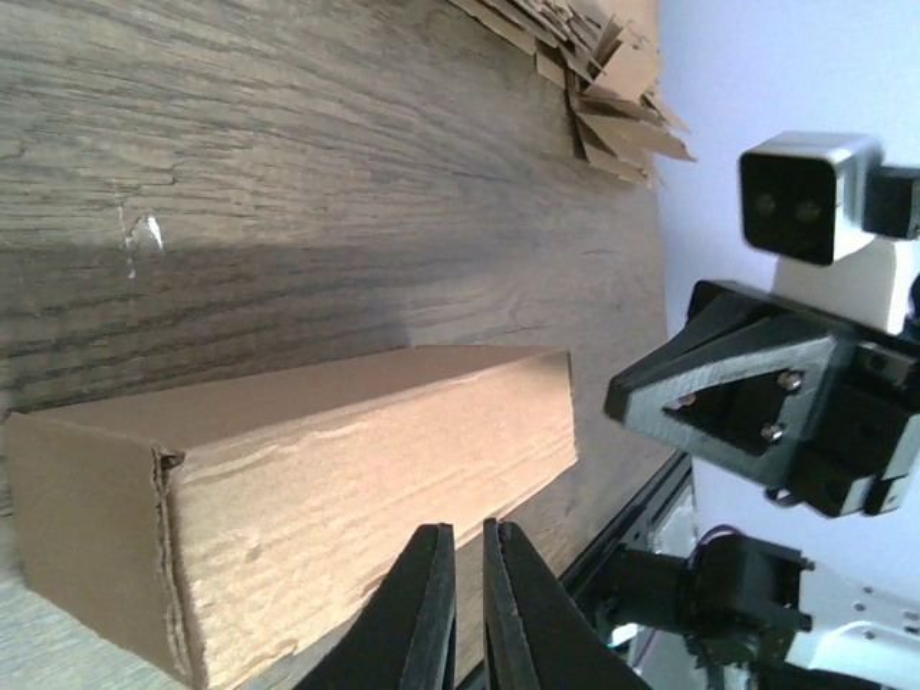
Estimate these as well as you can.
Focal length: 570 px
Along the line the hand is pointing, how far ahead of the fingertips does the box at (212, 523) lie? 1.6 centimetres
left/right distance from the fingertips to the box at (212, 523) left by 5.2 centimetres
